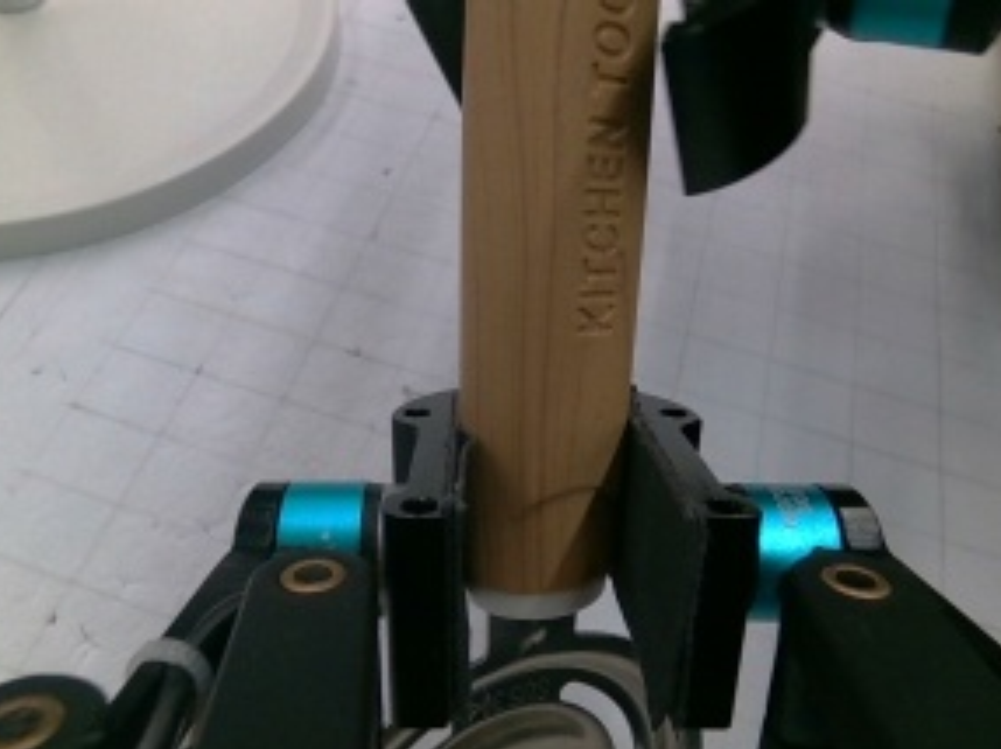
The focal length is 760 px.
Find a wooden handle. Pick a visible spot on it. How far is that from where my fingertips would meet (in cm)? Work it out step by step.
Where the fingertips would meet: at (530, 469), depth ≈ 11.4 cm
Wooden handle: at (561, 54), depth ≈ 7.8 cm
Ahead = object depth - fingertip depth = 7.8 - 11.4 = -3.6 cm
Right of the fingertips ≈ 0.0 cm
Down from the fingertips ≈ -4.5 cm
Total distance = √(ahead² + right² + down²) = √((-3.6)² + 0.0² + (-4.5)²) = 5.8 cm
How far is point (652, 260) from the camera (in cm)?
22.7
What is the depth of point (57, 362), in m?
0.192
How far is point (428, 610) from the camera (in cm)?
7.4
